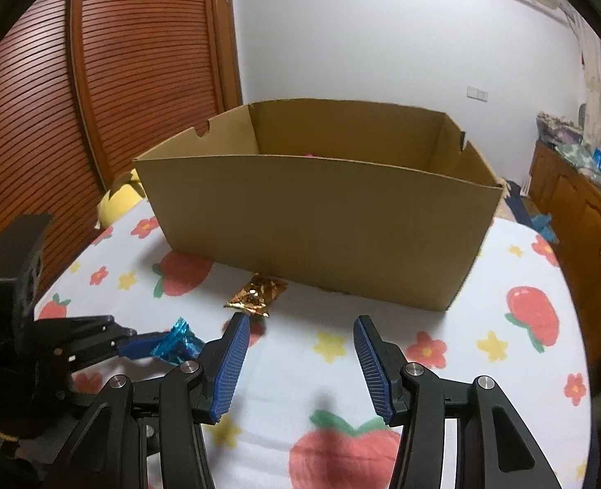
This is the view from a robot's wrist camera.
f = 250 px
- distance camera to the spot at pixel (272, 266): 209 mm.
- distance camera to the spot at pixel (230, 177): 158 mm.
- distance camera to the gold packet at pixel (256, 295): 186 mm.
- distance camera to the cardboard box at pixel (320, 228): 162 mm.
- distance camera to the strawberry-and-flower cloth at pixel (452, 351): 149 mm.
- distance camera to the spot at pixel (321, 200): 147 mm.
